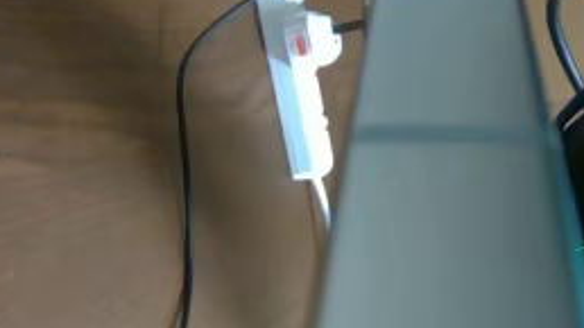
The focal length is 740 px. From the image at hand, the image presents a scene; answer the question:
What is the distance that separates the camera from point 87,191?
44.4 cm

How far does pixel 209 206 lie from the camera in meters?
0.560

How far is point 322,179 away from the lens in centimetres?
74.7

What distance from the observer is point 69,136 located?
43.6 cm

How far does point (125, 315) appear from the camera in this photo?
0.457 m

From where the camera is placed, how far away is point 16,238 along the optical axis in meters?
0.392

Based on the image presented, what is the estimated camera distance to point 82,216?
43.7 centimetres

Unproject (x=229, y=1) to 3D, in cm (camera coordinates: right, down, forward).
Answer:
(-5.1, -13.9, 64.0)

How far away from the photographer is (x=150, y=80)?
0.514 metres

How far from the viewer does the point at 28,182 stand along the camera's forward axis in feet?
1.327
